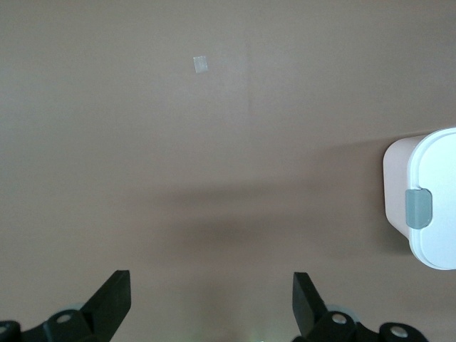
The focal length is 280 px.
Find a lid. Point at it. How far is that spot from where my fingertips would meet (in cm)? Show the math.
Where the fingertips would meet: pixel (212, 278), depth ≈ 16.4 cm
Lid: pixel (431, 195), depth ≈ 43.6 cm
Ahead = object depth - fingertip depth = 43.6 - 16.4 = 27.2 cm
Right of the fingertips ≈ 33.1 cm
Down from the fingertips ≈ -2.8 cm
Total distance = √(ahead² + right² + down²) = √(27.2² + 33.1² + (-2.8)²) = 42.9 cm
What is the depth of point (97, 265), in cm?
59.7
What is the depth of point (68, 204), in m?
0.57
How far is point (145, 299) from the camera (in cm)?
61.4
